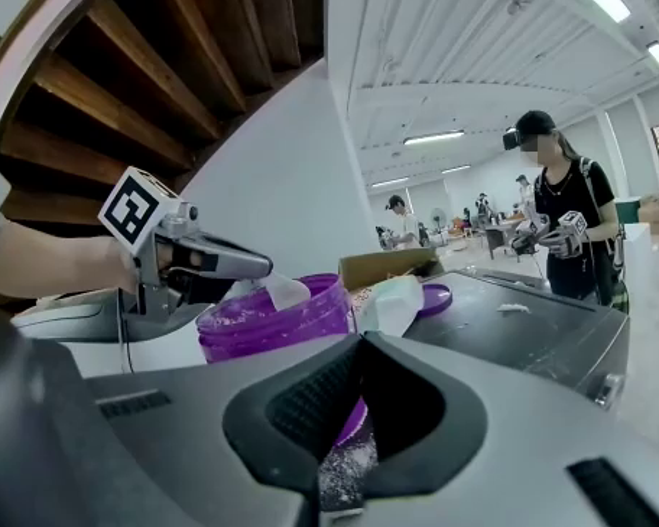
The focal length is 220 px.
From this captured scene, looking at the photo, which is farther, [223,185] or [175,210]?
[223,185]

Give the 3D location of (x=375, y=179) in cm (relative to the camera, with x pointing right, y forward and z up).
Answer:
(77.6, 355.6, 146.4)

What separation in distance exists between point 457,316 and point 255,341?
367mm

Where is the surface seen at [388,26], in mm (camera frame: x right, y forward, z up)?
(385, 1080, 1871)

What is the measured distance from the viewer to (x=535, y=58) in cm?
115.0

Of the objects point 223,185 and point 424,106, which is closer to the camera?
point 223,185

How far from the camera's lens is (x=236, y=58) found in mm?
953

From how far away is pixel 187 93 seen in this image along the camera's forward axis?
93.0 cm

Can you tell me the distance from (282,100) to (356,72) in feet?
2.268

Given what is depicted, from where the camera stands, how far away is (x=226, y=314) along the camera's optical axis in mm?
267

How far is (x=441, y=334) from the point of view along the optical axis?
0.346m

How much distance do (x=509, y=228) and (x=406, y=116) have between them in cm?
266.8

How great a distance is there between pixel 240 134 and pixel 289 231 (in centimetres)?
80.7

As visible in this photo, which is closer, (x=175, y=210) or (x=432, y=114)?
(x=175, y=210)

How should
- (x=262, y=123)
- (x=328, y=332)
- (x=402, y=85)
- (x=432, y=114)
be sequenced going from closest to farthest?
1. (x=328, y=332)
2. (x=262, y=123)
3. (x=402, y=85)
4. (x=432, y=114)

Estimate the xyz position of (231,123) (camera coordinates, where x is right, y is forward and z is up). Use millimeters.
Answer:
(-752, 1359, 983)

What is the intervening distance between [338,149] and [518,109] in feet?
12.624

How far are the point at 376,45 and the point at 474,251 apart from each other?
13.005ft

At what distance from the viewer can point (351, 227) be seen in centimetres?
158.3

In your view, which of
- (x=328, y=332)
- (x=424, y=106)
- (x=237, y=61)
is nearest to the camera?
(x=328, y=332)

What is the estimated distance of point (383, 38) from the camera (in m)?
1.210

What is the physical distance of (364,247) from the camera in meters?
1.617

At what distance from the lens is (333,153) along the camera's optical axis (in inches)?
59.00
